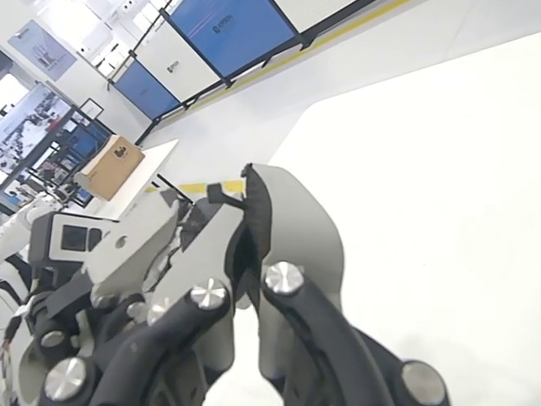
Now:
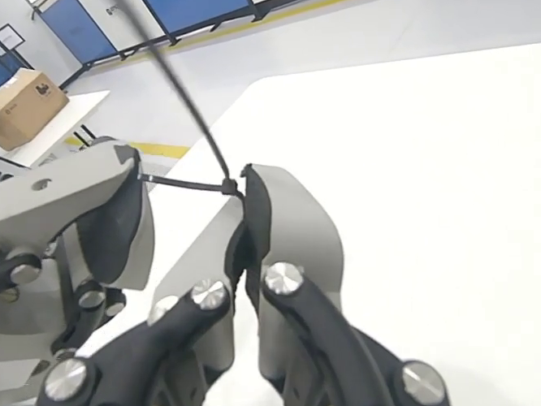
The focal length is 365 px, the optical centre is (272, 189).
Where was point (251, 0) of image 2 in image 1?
[296, 30]
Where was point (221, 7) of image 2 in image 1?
[269, 43]
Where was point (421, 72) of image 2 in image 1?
[483, 65]
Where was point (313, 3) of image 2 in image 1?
[357, 20]
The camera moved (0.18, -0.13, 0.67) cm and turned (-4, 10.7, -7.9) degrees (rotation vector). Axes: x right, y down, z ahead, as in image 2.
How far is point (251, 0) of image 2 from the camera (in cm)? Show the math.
Same point in image 1: (296, 30)
Lens distortion: small
Without the rotation = (296, 30) rotated by (4, -10.7, 7.9) degrees = (252, -1)
Parallax in x = 252 - 251 = 1 px, too small to triangulate
Depth by eye: about 300.2 cm
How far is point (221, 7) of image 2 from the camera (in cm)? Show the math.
Same point in image 1: (269, 43)
Lens distortion: small
Without the rotation = (269, 43) rotated by (4, -10.7, 7.9) degrees = (222, 6)
Parallax in x = 222 - 221 = 1 px, too small to triangulate
Depth by eye: about 324.6 cm
